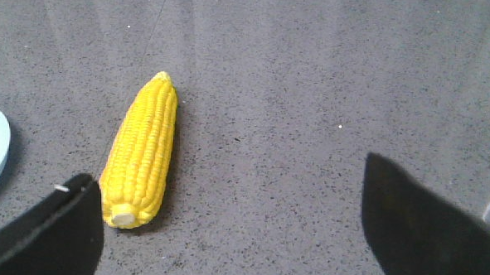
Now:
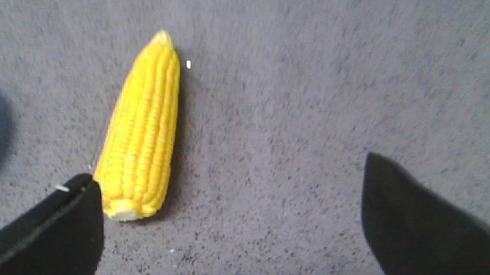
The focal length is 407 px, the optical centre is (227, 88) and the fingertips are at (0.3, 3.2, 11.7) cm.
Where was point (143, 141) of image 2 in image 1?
[143, 154]
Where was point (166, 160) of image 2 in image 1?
[162, 173]
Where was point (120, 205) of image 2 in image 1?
[120, 208]
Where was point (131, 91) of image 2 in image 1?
[133, 115]
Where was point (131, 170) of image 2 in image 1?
[132, 176]
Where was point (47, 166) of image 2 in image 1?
[52, 184]
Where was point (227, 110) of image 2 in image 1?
[218, 140]
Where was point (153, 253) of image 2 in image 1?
[146, 259]
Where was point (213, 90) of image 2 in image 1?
[205, 124]
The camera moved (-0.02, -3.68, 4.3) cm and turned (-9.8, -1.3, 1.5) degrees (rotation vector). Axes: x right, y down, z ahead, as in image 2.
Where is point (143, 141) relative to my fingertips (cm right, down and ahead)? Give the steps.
Same point in image 1: (143, 154)
Lens distortion: small
With the camera's turn undone = (143, 154) rotated by (9.8, 1.3, -1.5) degrees = (154, 86)
Parallax in y = 86 - 141 = -55 px
Pixels from centre = 86 - 88 = -2 px
Depth = (focal length * move down - pixels from centre * move ahead) / parallax = (407 * (-3.68) - (-2) * 4.3) / (-55) = (-1497.76 - (-8.6)) / (-55) = -1489.16 / (-55) = 27.1 cm
Right of the camera = (x - centre x) * depth / focal length = (143 - 227) * 27.1 / 407 = -5.6 cm
Down from the camera = (y - centre y) * depth / focal length = (141 - 88) * 27.1 / 407 = 3.5 cm
From the fingertips = (right, down, depth) - fingertips = (-5.6, 3.5, 27.1) - (0.3, 3.2, 11.7) = (-5.9, 0.3, 15.4) cm
Between the fingers? no
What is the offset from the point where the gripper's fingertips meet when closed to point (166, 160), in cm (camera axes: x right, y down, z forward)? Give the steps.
Same point in image 1: (162, 173)
Lens distortion: small
With the camera's turn undone = (162, 173) rotated by (9.8, 1.3, -1.5) degrees = (174, 104)
Parallax in y = 104 - 160 = -56 px
Pixels from centre = 104 - 88 = 16 px
Depth = (focal length * move down - pixels from centre * move ahead) / parallax = (407 * (-3.68) - 16 * 4.3) / (-56) = (-1497.76 - 68.8) / (-56) = -1566.56 / (-56) = 28.0 cm
Right of the camera = (x - centre x) * depth / focal length = (166 - 227) * 28.0 / 407 = -4.2 cm
Down from the camera = (y - centre y) * depth / focal length = (160 - 88) * 28.0 / 407 = 5.0 cm
From the fingertips = (right, down, depth) - fingertips = (-4.2, 5.0, 28.0) - (0.3, 3.2, 11.7) = (-4.5, 1.8, 16.3) cm
Between the fingers? no
